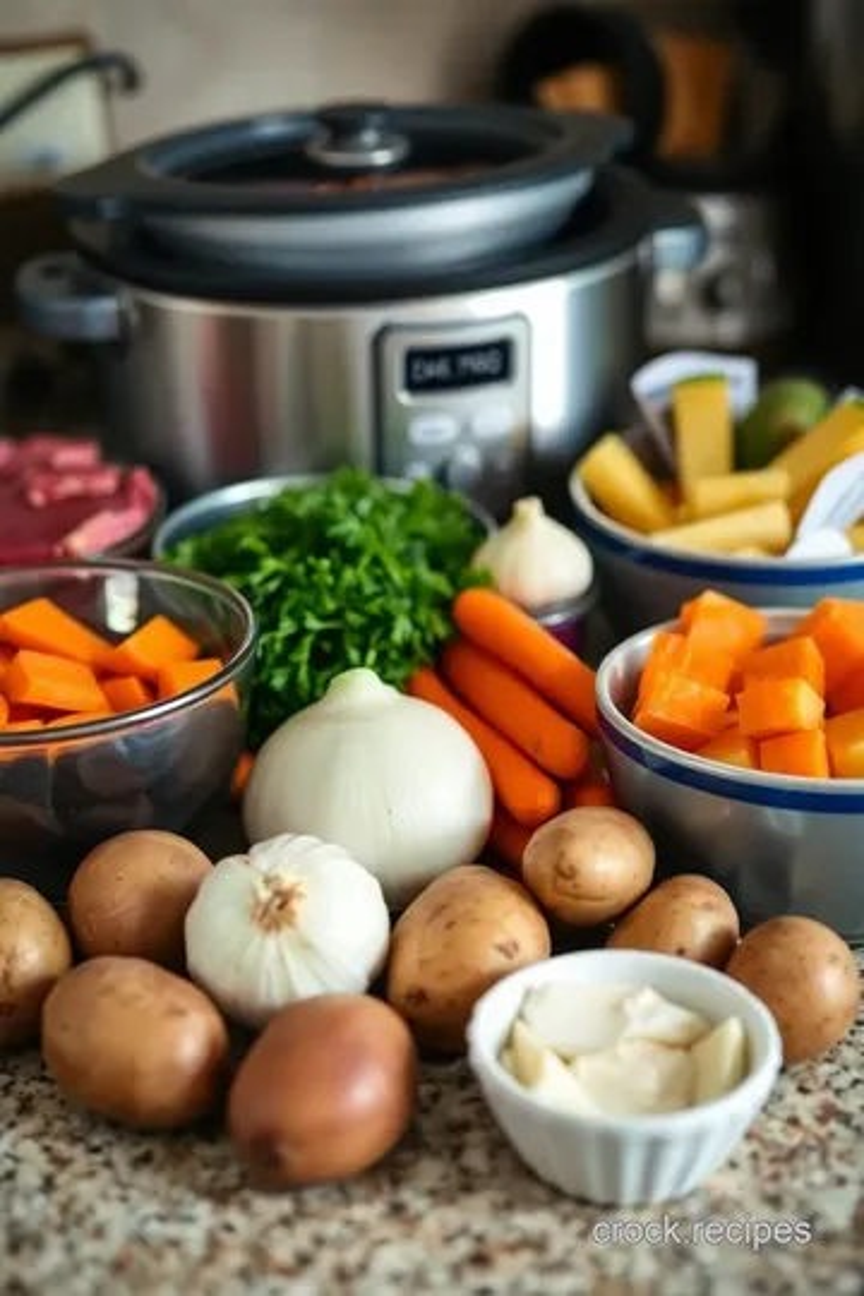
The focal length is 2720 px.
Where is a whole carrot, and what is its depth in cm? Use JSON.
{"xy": [495, 754], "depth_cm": 103.4}
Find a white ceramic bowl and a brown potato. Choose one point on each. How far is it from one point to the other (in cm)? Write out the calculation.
White ceramic bowl: pixel (615, 1138), depth ~ 82.8 cm
Brown potato: pixel (459, 949), depth ~ 89.9 cm
Gap across the image ~ 6.8 cm
Depth gap = 89.9 - 82.8 = 7.1 cm
Total distance = sqrt(gap across the image**2 + depth gap**2) = sqrt(6.8**2 + 7.1**2) = 9.8 cm
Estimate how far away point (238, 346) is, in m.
1.138
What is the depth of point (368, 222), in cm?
113.1
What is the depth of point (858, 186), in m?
1.382
